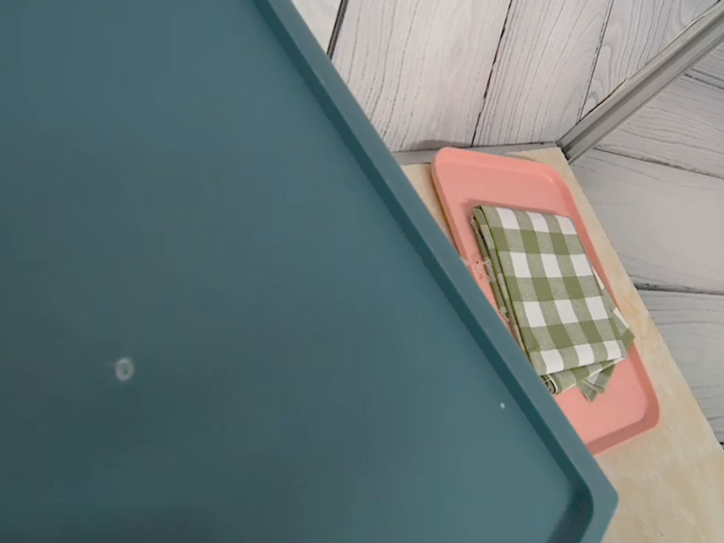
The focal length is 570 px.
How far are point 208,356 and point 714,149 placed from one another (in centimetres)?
69.1

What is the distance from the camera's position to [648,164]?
68.2 centimetres

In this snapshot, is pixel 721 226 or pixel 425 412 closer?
pixel 425 412

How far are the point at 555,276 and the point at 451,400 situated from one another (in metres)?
0.433

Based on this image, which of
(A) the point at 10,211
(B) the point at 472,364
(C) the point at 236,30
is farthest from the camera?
(C) the point at 236,30

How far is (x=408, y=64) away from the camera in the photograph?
45.5 cm

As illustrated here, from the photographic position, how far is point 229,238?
14.9cm

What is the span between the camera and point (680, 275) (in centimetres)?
67.8

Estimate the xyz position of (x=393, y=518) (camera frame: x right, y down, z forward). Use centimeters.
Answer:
(0.8, 5.3, 13.0)

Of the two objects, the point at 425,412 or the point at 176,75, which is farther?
the point at 176,75

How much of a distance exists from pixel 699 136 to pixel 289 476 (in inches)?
27.25

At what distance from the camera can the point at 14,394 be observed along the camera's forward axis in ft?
0.377

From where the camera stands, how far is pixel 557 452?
154mm

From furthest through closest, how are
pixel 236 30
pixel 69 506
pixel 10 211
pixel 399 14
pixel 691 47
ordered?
pixel 691 47 > pixel 399 14 > pixel 236 30 > pixel 10 211 > pixel 69 506

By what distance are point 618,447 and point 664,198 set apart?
0.320m

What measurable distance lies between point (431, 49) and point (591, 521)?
38.4 centimetres

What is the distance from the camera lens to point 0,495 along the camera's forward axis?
0.351 ft

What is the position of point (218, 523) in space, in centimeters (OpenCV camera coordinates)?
(-2.7, 4.6, 11.5)

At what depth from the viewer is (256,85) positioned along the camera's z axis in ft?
0.584

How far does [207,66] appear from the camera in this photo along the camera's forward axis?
17.3cm

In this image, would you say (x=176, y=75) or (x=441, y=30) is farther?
(x=441, y=30)

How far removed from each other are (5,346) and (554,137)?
71.0 cm

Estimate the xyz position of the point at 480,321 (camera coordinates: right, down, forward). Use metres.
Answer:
(0.036, 0.014, 0.163)
